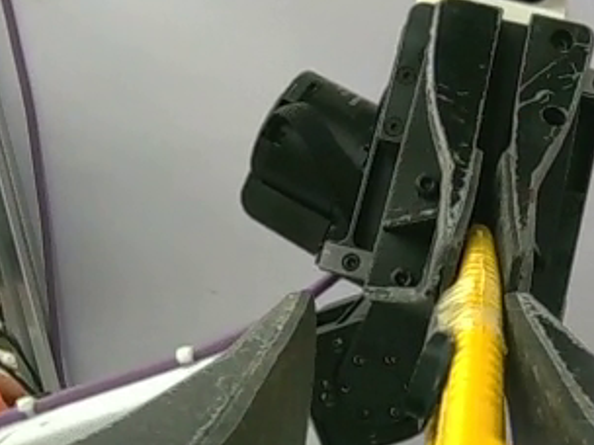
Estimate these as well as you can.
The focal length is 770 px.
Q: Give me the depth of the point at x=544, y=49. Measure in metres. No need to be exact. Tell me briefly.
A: From the viewpoint of this photo, the point at x=544, y=49 is 0.23 metres away.
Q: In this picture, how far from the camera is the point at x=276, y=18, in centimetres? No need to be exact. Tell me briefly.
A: Relative to the camera, the point at x=276, y=18 sits at a depth of 68 centimetres.
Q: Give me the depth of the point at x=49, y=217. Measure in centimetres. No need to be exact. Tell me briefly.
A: The point at x=49, y=217 appears at a camera distance of 76 centimetres.
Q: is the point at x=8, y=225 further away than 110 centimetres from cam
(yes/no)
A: No
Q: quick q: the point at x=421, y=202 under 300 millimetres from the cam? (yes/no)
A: Yes
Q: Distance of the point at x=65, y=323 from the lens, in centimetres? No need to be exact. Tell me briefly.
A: The point at x=65, y=323 lies at roughly 77 centimetres from the camera.
